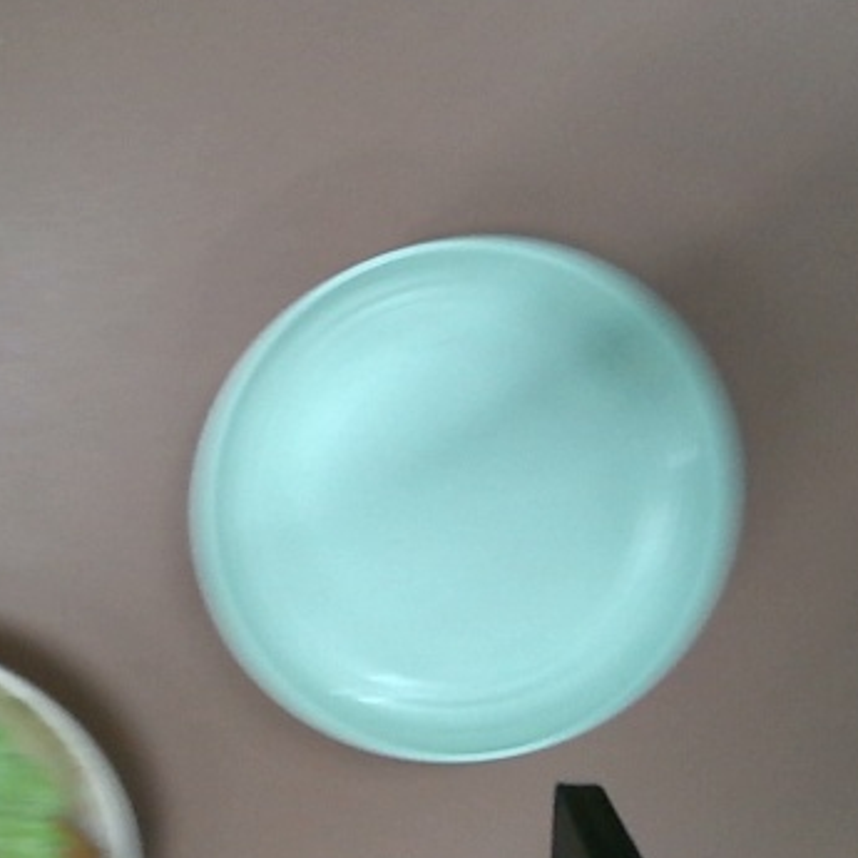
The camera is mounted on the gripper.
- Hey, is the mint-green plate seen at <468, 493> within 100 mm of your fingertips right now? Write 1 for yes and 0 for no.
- 0
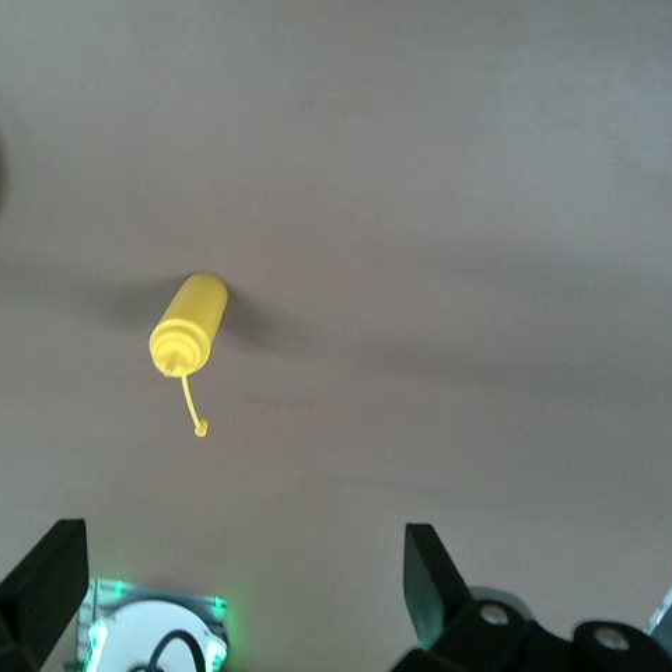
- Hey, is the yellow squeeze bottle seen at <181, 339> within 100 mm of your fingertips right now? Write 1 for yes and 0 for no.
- 0
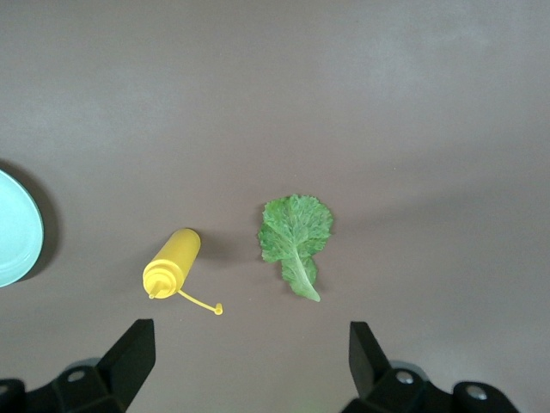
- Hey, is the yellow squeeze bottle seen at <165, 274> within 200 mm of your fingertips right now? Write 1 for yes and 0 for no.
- 0
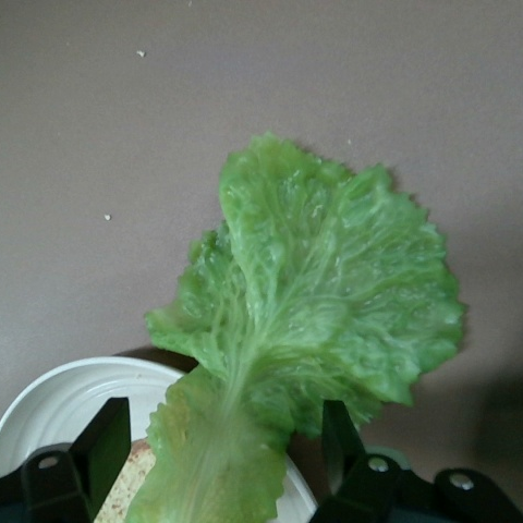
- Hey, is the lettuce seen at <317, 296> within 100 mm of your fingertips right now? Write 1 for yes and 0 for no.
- 1
